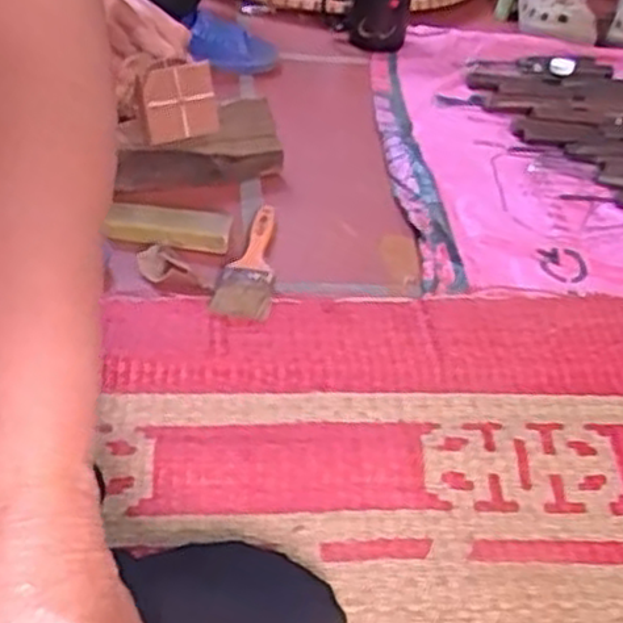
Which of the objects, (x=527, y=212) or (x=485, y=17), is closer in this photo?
(x=527, y=212)

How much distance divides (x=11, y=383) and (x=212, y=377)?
1.347ft

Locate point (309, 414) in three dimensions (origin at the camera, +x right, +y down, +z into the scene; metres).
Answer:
(-0.002, 0.077, 0.659)

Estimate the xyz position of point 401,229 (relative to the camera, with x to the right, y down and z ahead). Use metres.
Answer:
(0.087, -0.079, 0.855)

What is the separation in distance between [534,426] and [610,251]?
253mm

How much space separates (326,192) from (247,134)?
10.3 centimetres

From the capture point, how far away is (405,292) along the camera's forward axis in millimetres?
790

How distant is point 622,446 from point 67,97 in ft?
1.672

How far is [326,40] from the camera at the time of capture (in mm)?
1190

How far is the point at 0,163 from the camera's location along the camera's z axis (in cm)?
27.7

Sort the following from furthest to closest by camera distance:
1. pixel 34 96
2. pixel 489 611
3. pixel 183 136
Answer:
1. pixel 183 136
2. pixel 489 611
3. pixel 34 96

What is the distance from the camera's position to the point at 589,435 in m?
0.658

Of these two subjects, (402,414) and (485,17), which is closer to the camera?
(402,414)

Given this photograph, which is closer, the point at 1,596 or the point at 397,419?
the point at 1,596

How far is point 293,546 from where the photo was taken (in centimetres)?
57.1

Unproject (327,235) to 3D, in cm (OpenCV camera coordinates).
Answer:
(1.6, -7.4, 86.4)

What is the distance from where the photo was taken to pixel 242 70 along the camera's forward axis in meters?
1.071

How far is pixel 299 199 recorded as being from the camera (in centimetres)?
90.9

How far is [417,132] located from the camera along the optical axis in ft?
3.219

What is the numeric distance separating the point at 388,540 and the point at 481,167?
51.2 cm

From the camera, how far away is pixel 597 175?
0.957 meters

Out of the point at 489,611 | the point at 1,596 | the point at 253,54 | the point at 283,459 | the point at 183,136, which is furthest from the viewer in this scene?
the point at 253,54
